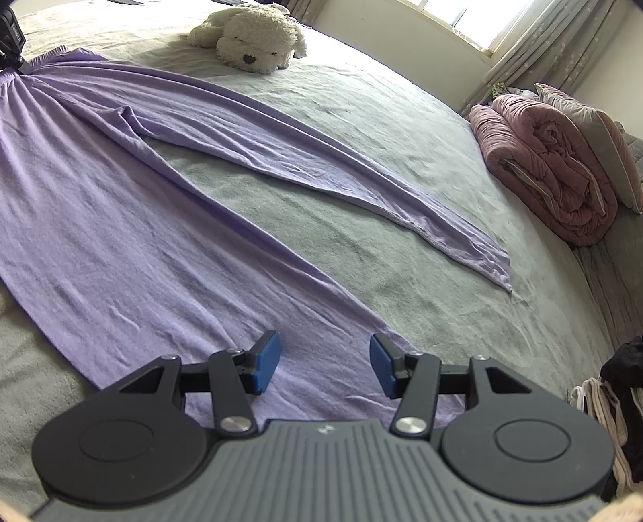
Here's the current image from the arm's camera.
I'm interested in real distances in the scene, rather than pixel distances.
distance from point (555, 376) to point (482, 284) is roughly 170 millimetres
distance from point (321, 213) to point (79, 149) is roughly 218 millimetres
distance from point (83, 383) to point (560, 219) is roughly 1052 millimetres
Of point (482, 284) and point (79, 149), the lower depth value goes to point (79, 149).
